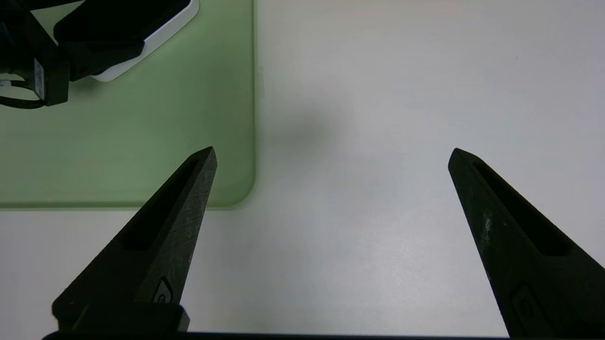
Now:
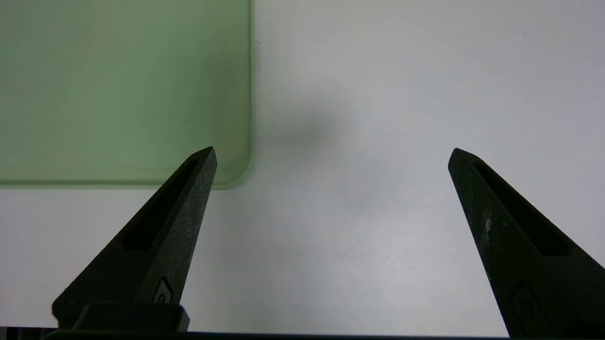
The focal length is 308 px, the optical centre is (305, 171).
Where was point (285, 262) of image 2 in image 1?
[289, 280]
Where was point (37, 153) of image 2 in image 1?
[49, 175]
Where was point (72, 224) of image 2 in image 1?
[82, 244]
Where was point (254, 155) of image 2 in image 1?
[258, 176]
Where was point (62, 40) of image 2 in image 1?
hidden
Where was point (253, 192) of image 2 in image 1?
[257, 212]
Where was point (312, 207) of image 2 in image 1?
[315, 226]
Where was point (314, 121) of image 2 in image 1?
[316, 144]
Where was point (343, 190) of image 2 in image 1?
[345, 210]
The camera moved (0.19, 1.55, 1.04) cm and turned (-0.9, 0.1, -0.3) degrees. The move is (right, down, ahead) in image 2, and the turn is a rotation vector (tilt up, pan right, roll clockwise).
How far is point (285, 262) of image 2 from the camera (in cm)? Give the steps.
Match in image 1: (289, 280)
Lens distortion: small
Corrected for the turn = (289, 280) rotated by (0.9, -0.1, 0.3) degrees = (288, 275)
Parallax in y = 275 - 262 = 13 px
Pixels from centre = 275 - 171 = 104 px
Depth = (focal length × move down - pixels from centre × move ahead) / parallax = (308 × 1.55 - 104 × 1.04) / 13 = (477.4 - 108.16) / 13 = 369.24 / 13 = 28.4 cm
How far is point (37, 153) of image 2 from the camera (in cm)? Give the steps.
Match in image 1: (49, 175)
Lens distortion: small
Corrected for the turn = (49, 175) rotated by (0.9, -0.1, 0.3) degrees = (48, 169)
Parallax in y = 169 - 153 = 16 px
Pixels from centre = 169 - 171 = -2 px
Depth = (focal length × move down - pixels from centre × move ahead) / parallax = (308 × 1.55 - (-2) × 1.04) / 16 = (477.4 - (-2.08)) / 16 = 479.48 / 16 = 30.0 cm
